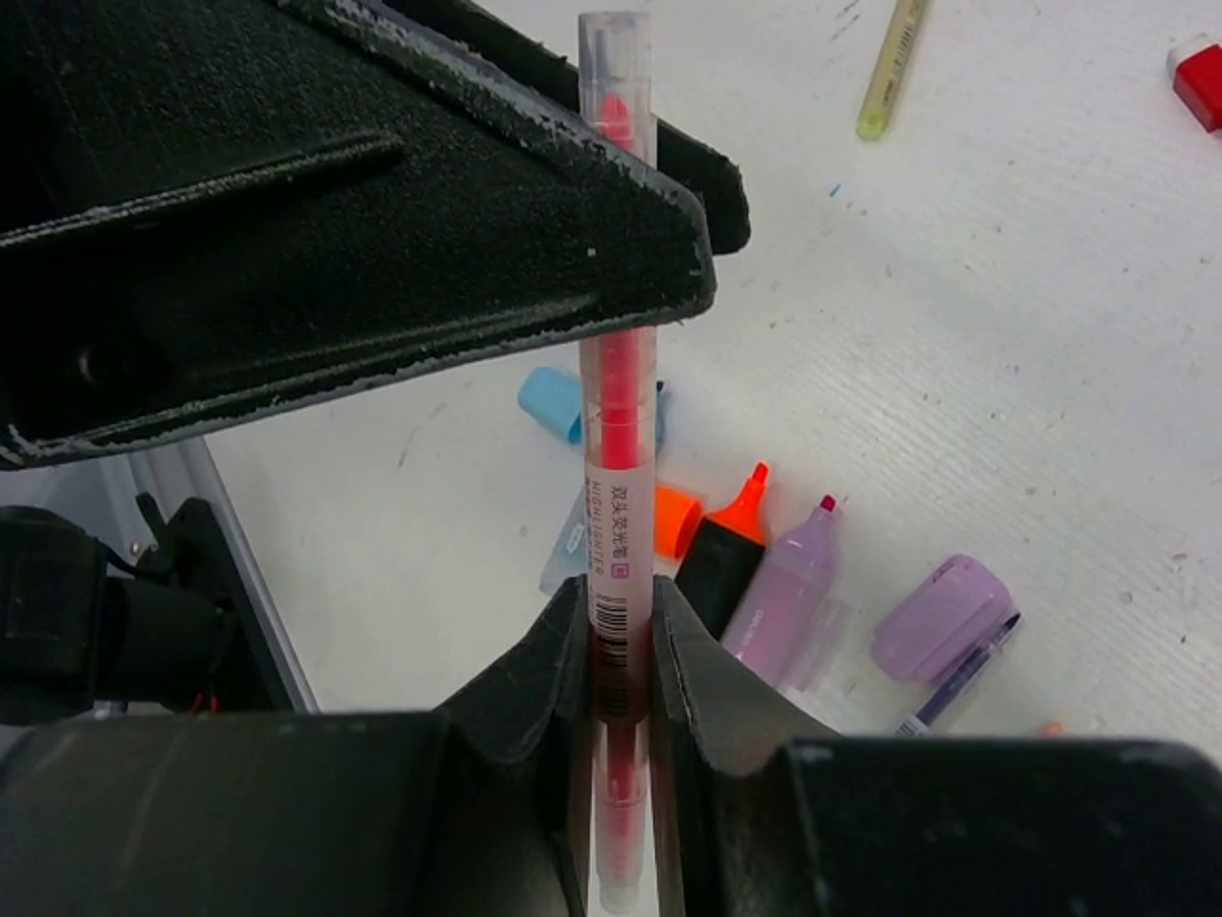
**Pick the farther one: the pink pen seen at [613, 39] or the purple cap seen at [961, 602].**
The purple cap

